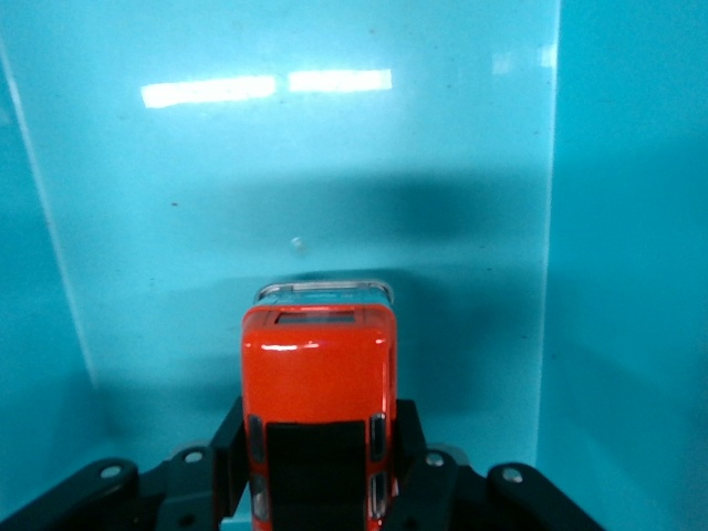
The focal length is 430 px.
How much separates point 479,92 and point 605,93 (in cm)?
4.7

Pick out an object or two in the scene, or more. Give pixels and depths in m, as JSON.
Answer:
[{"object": "bus", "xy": [321, 365], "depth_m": 0.124}, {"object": "blue box", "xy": [332, 166], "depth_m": 0.181}]

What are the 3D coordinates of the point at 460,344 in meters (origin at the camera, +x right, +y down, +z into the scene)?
(0.050, 0.037, 0.204)

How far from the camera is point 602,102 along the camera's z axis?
147mm

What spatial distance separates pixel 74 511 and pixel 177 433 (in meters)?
0.13

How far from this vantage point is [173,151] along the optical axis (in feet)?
0.59

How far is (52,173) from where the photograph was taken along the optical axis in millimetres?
180

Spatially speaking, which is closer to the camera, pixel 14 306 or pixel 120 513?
pixel 120 513

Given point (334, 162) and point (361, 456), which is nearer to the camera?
point (361, 456)

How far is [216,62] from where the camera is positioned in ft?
0.56

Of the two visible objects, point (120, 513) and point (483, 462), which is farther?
point (483, 462)

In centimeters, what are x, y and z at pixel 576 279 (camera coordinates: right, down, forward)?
(8.9, 0.5, 17.2)

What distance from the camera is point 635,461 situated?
146mm

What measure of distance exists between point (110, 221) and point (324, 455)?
5.43 inches

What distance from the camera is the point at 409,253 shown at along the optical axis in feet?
0.63

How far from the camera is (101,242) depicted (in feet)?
0.62

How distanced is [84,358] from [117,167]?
0.09m

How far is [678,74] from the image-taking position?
115 mm
